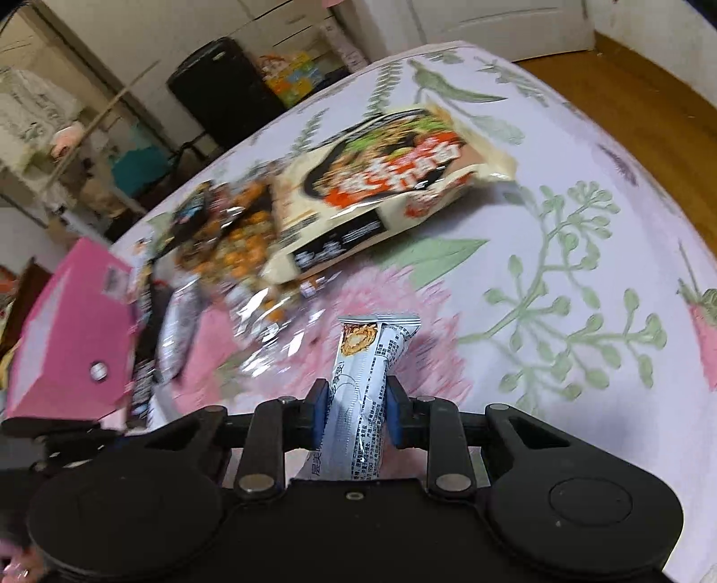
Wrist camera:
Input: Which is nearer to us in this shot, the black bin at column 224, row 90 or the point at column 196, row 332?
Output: the point at column 196, row 332
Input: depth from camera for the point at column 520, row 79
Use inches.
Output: about 10.0 inches
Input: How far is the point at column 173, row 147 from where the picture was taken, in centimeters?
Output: about 141.6 centimeters
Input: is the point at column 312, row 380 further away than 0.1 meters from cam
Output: yep
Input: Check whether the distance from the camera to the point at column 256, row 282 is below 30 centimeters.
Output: yep
